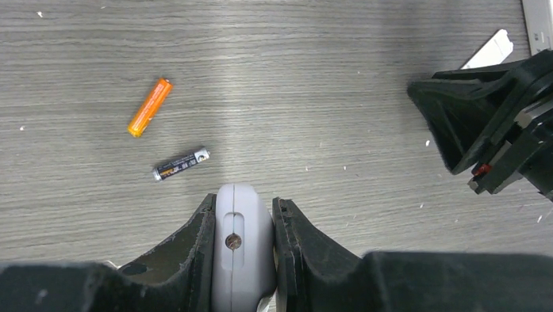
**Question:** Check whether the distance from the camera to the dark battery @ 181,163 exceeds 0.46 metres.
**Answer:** no

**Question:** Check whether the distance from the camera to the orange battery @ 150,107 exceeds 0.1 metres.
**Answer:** yes

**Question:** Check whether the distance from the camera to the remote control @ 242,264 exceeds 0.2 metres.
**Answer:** no

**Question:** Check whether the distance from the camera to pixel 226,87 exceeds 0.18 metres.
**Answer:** yes

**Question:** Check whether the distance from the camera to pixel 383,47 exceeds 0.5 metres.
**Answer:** no

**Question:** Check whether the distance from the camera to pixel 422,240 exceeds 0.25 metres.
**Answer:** yes

